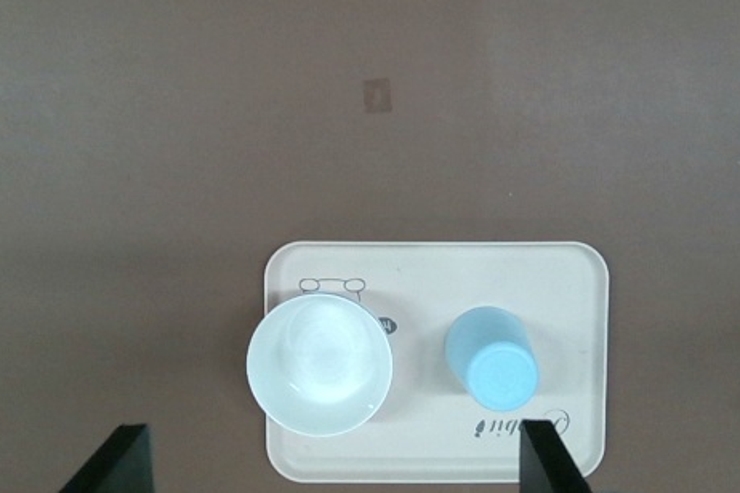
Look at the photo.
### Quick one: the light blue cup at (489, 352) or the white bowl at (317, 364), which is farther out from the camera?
the white bowl

